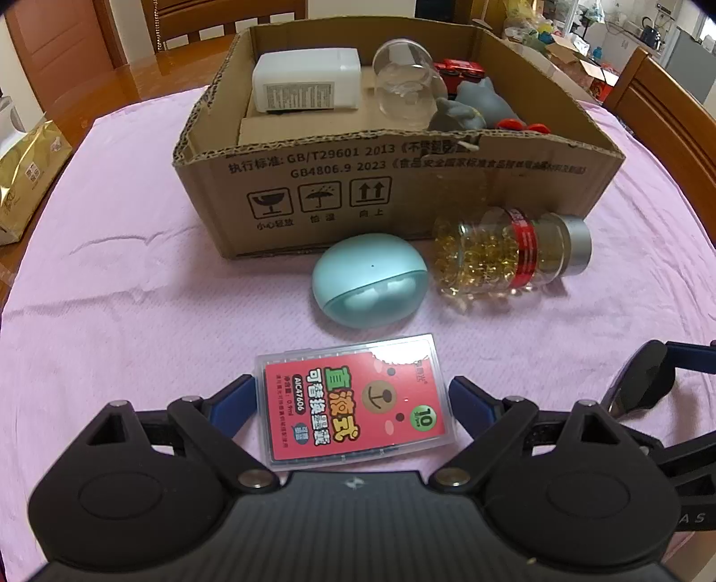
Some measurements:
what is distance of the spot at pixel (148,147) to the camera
247 mm
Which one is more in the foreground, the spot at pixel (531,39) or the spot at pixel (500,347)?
The spot at pixel (500,347)
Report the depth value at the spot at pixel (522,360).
166 mm
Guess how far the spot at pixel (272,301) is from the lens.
178 mm
